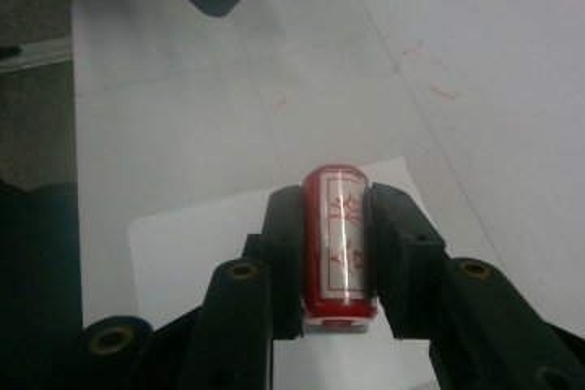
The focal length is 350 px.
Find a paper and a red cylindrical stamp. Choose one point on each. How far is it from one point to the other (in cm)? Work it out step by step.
Paper: at (187, 239), depth ≈ 17.5 cm
Red cylindrical stamp: at (337, 288), depth ≈ 8.2 cm
Offset in the image plane ≈ 6.5 cm
Depth offset = 17.5 − 8.2 = 9.3 cm
Distance = √(offset in the image plane² + depth offset²) = √(6.5² + 9.3²) = 11.3 cm
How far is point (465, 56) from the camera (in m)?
0.235
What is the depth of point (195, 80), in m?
0.219
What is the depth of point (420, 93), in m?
0.220
